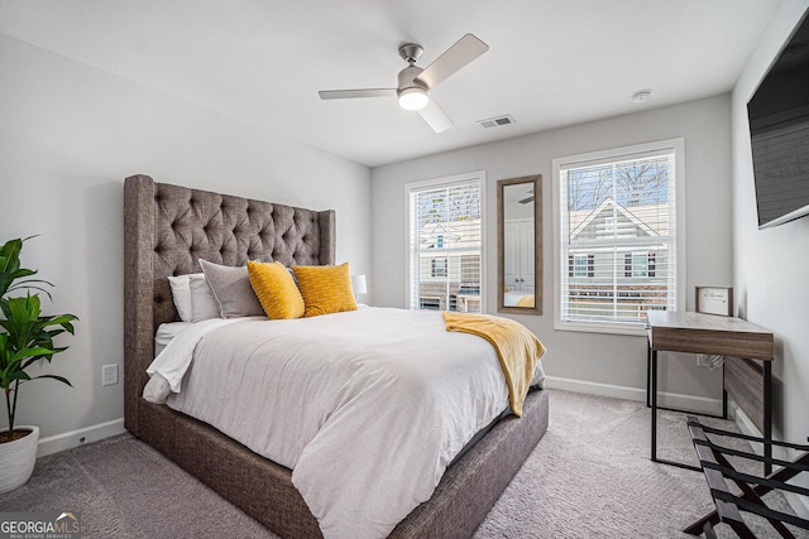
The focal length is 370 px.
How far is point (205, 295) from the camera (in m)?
2.56
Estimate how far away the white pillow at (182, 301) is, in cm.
252.3
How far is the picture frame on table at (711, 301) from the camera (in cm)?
266.0
